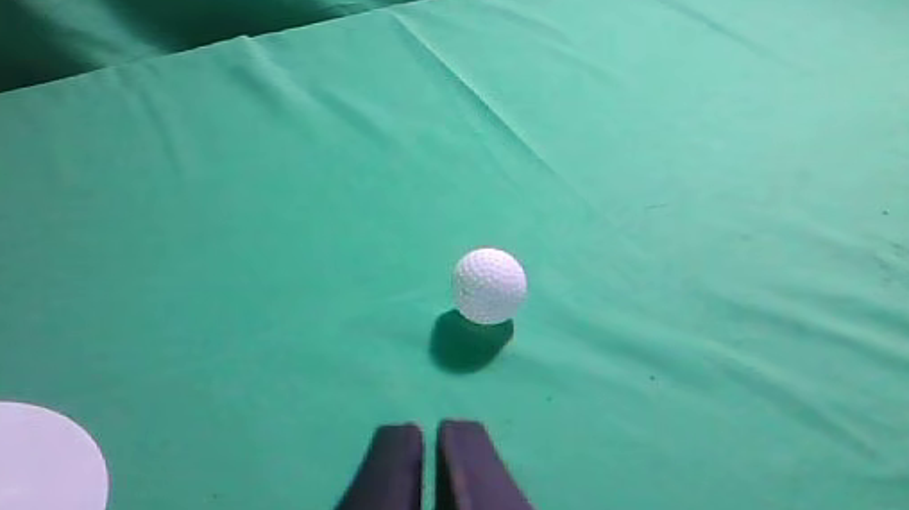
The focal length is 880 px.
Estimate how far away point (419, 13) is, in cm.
76.8
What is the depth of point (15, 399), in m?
0.439
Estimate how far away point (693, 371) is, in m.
0.431
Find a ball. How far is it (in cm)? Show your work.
Position in the image: (491, 283)
Opposite edges: (490, 249), (490, 324)
Apparent span = 324 - 249 = 75 px
True span ~ 3.8 cm
Depth = focal length * true span / apparent span = 880 * 3.8 / 75 = 44.6 cm
